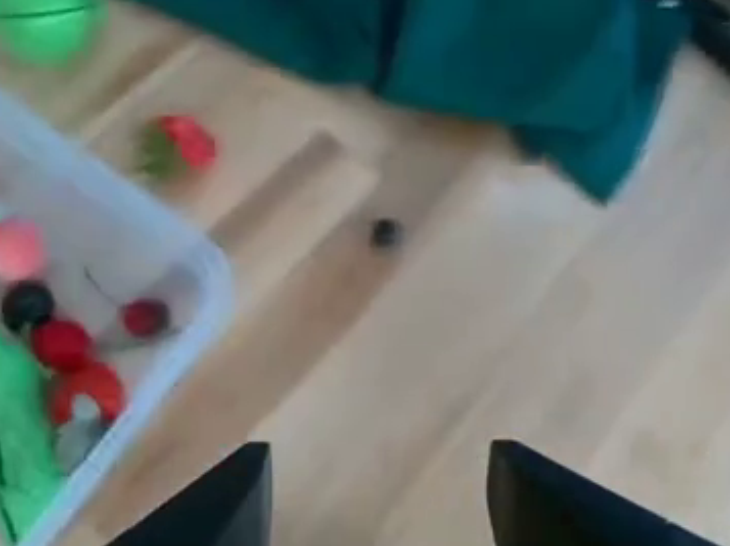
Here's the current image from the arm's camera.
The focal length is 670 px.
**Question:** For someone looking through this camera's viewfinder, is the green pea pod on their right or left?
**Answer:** Left.

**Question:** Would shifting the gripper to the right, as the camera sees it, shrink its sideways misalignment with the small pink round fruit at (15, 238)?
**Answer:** No.

